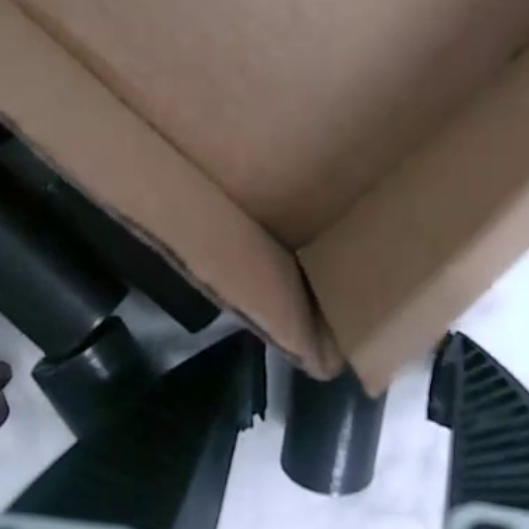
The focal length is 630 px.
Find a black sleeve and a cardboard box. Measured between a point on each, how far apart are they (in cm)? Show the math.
Black sleeve: at (331, 434), depth ≈ 11.4 cm
Cardboard box: at (304, 120), depth ≈ 11.7 cm
Offset in the image plane ≈ 5.8 cm
Depth offset = 11.7 − 11.4 = 0.3 cm
Straight-line distance = √(offset in the image plane² + depth offset²) = √(5.8² + 0.3²) = 5.8 cm
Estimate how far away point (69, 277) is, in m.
0.111
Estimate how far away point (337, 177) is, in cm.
11.9
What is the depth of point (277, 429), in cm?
13.7
